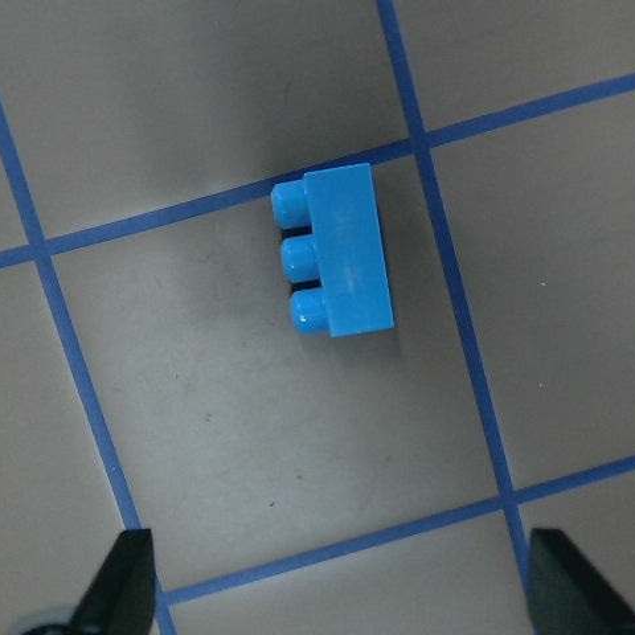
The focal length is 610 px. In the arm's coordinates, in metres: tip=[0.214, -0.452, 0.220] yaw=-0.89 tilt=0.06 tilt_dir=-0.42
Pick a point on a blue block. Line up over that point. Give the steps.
Blue block: pixel (341, 257)
Going straight down, the gripper lands at: (298, 380)
Error right in the image ≈ 0.025 m
Error up in the image ≈ 0.077 m
Image right, in the arm's axes = (cos(yaw), sin(yaw)) = (cos(-0.89), sin(-0.89)) = (0.629, -0.777)
Image up, in the arm's axes = (-sin(yaw), cos(yaw)) = (0.777, 0.629)
Move = error right × image right + error up × image up = 0.025 × (0.629, -0.777) + 0.077 × (0.777, 0.629) = (0.076, 0.029) m
Goal = tip + move = (0.214, -0.452) + (0.076, 0.029) = (0.290, -0.423) m
Length of the move = √(0.076² + 0.029²) = 0.081 m
Lined up before moving (within 0.02 m)? 0.081 ≥ 0.02, so no
